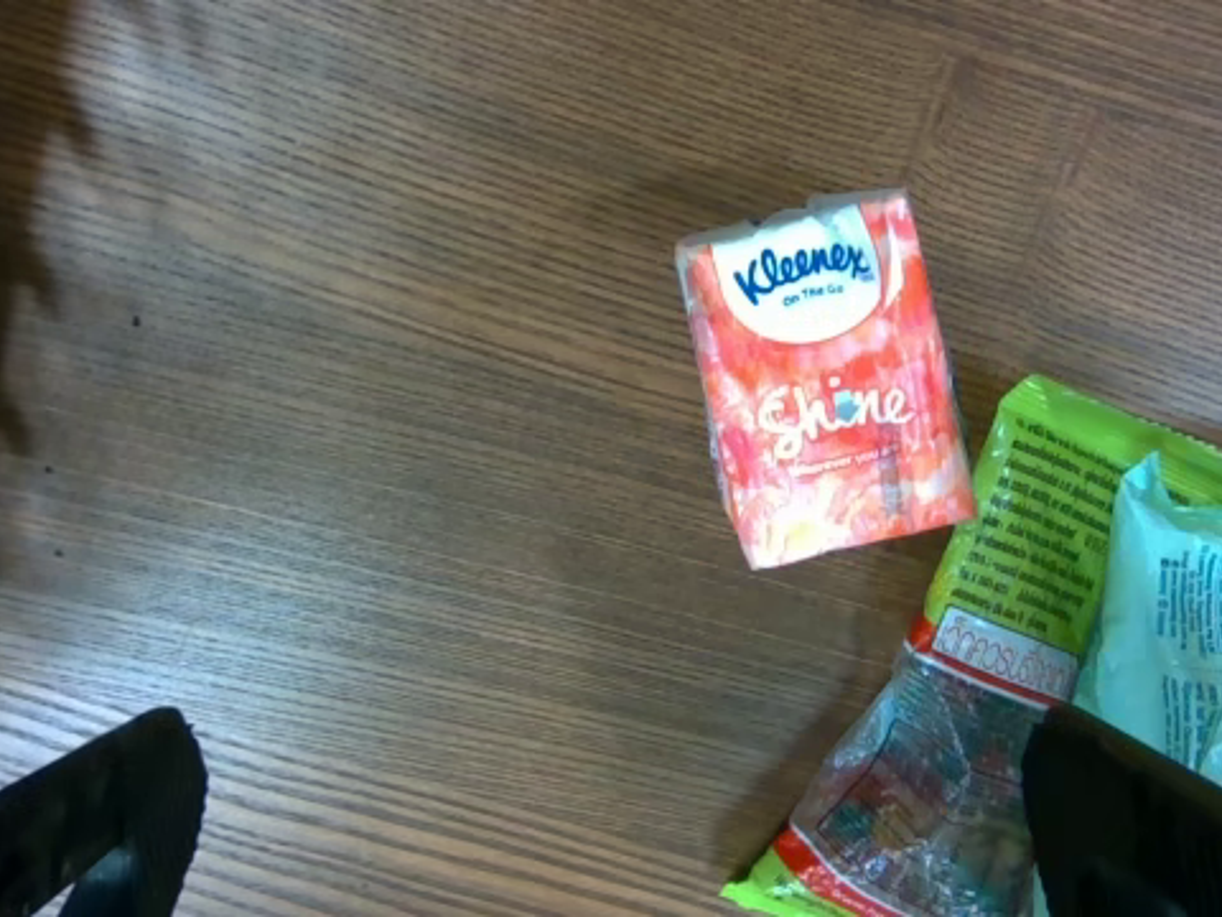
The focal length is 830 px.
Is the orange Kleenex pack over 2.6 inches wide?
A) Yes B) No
B) No

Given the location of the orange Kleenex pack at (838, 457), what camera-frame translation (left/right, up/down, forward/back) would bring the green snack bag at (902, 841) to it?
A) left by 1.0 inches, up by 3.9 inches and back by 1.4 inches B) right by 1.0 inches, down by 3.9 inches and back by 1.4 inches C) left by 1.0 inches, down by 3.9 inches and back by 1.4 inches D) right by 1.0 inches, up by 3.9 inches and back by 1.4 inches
A) left by 1.0 inches, up by 3.9 inches and back by 1.4 inches

